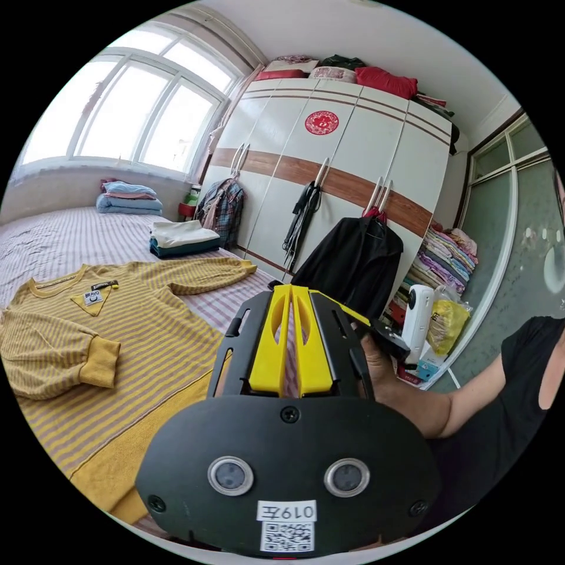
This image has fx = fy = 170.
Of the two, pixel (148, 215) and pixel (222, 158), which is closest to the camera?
pixel (148, 215)
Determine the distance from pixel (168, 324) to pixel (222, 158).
approximately 2.12 metres
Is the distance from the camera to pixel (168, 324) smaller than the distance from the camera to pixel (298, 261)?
yes
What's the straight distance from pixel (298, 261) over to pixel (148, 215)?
approximately 1.47 metres
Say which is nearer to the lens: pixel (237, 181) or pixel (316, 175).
pixel (316, 175)
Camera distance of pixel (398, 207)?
approximately 1.11 metres
